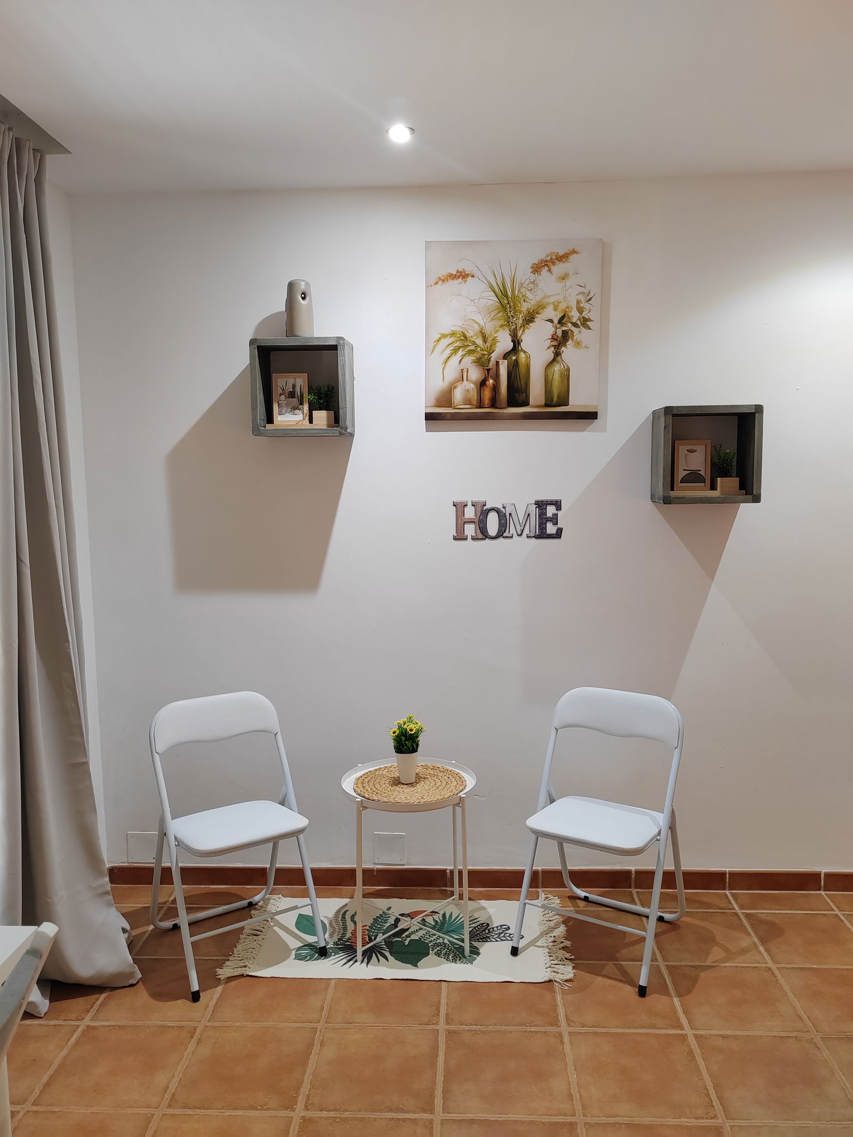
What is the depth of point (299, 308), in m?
2.913
